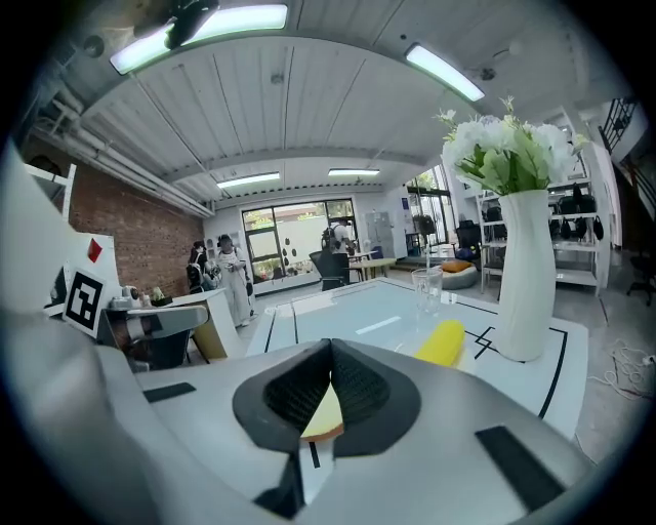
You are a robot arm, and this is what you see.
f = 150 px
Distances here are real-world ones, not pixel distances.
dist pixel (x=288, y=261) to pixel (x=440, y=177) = 6.13 metres
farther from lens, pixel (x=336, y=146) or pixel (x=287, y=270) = pixel (x=287, y=270)
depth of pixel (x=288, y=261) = 4.55 metres
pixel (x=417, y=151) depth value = 2.84 metres
